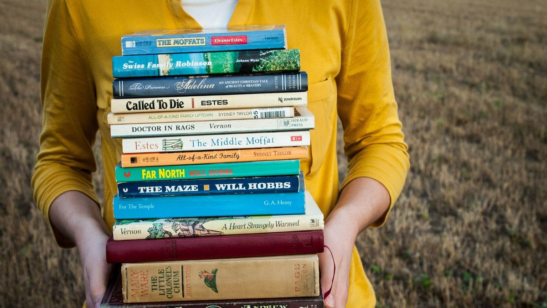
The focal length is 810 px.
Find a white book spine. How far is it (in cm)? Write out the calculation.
Pixel: (222, 225)
Endpoints: (112, 232), (322, 217)
Apparent size = sqrt((322 - 112)^2 + (232 - 217)^2) = 211 px
Actual size: about 20.0 cm
Depth = focal length * actual size / apparent size = 810 * 20.0 / 211 = 76.8 cm
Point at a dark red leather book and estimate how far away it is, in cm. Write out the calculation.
Pixel: (214, 247)
Endpoints: (106, 251), (322, 242)
Apparent size = sqrt((322 - 106)^2 + (251 - 242)^2) = 216 px
Actual size: about 20.5 cm
Depth = focal length * actual size / apparent size = 810 * 20.5 / 216 = 76.9 cm
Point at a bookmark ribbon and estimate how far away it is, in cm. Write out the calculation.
Pixel: (333, 273)
Endpoints: (325, 298), (330, 248)
Apparent size = sqrt((330 - 325)^2 + (298 - 248)^2) = 50 px
Actual size: about 4.9 cm
Depth = focal length * actual size / apparent size = 810 * 4.9 / 50 = 79.4 cm
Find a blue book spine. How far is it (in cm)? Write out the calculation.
Pixel: (208, 85)
Endpoints: (114, 88), (306, 81)
Apparent size = sqrt((306 - 114)^2 + (88 - 81)^2) = 192 px
Actual size: about 17.9 cm
Depth = focal length * actual size / apparent size = 810 * 17.9 / 192 = 75.5 cm
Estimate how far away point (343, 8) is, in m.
0.874
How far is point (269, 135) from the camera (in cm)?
76.0
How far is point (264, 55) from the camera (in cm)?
75.1
